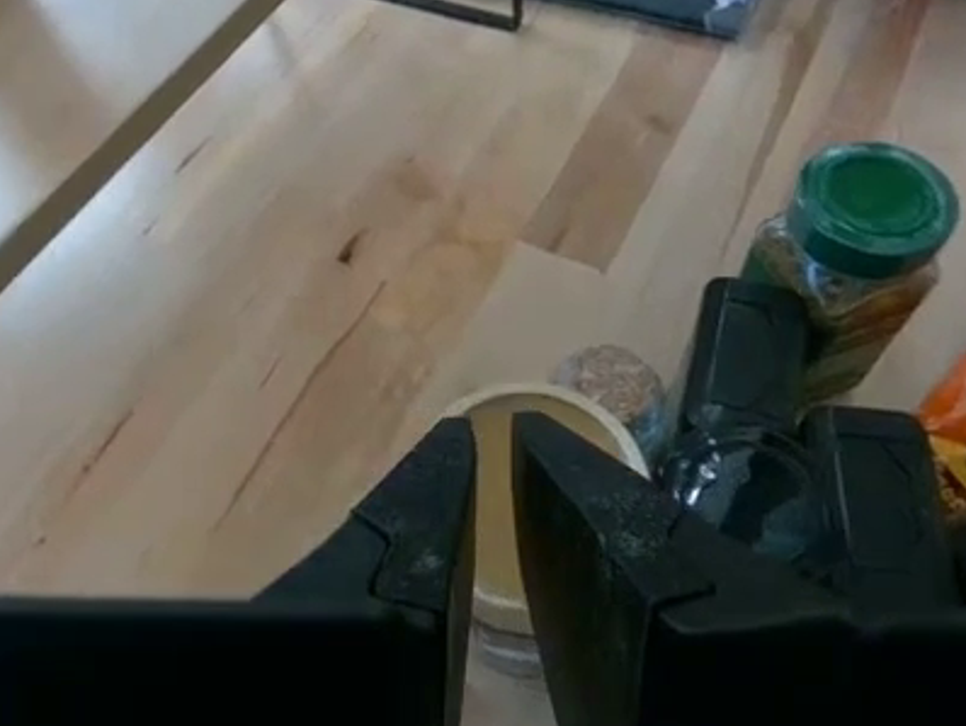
### Which way should I slide the crop box to centre the green-lidded jar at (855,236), left or right? Return JSON.
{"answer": "right"}

### Judged from the camera's view, is the sentence 'the green-lidded jar is not on the gripper's right' false or true? Return JSON.
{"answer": "false"}

